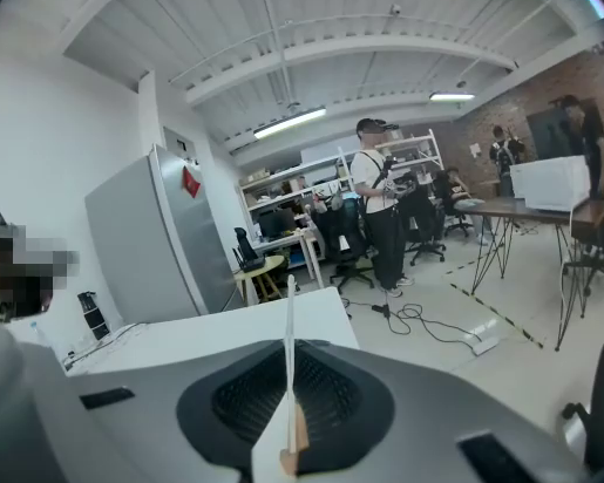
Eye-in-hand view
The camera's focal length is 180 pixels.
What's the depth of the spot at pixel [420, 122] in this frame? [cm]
I'd say 320.9 cm.
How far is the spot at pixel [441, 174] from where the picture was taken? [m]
I'd estimate 2.531 m.
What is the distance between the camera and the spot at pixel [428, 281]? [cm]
That's 159.6 cm.
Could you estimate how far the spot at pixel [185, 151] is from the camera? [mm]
The depth is 1408 mm.
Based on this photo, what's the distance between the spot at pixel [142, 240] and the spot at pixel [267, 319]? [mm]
650 mm or so.
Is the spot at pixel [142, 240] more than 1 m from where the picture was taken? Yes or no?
no
